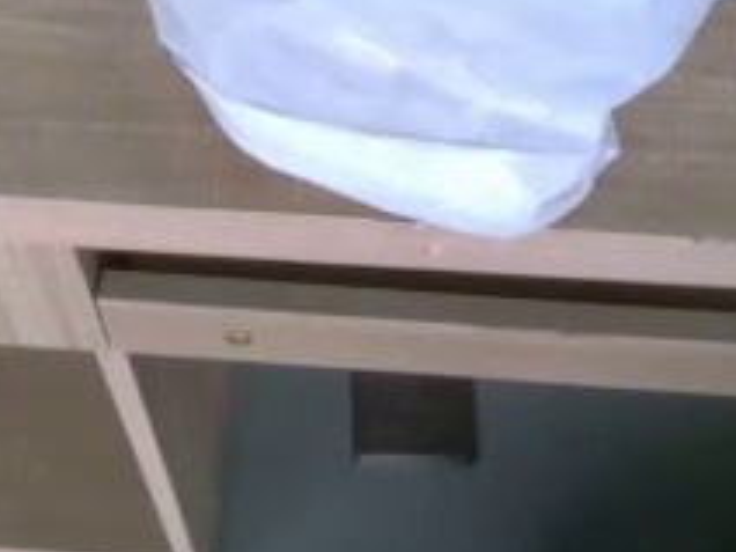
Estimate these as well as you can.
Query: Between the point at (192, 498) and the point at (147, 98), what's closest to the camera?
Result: The point at (147, 98) is nearer.
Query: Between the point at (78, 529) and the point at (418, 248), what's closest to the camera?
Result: The point at (418, 248) is nearer.
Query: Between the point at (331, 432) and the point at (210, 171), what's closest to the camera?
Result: The point at (210, 171) is nearer.
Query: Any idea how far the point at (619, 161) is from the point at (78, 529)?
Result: Approximately 659 mm.
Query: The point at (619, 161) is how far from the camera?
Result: 375 mm or so.
